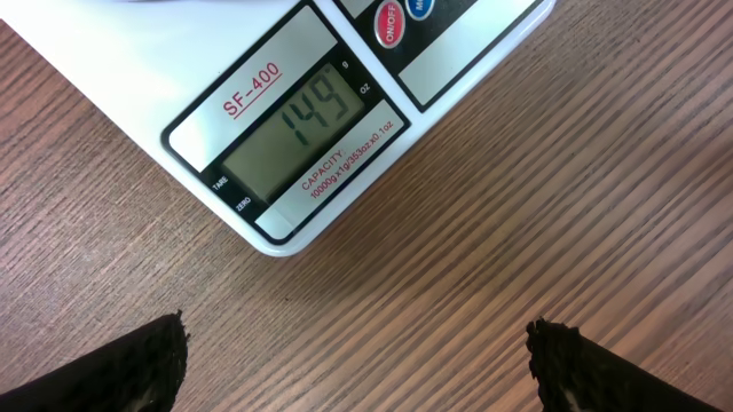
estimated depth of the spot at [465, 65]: 5.4 in
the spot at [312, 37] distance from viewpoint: 4.8 in
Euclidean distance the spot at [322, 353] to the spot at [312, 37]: 5.1 in
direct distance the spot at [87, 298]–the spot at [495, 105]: 7.3 in
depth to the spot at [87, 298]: 5.8 in
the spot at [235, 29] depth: 4.6 in
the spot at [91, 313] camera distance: 5.9 in
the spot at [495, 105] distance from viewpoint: 6.2 in
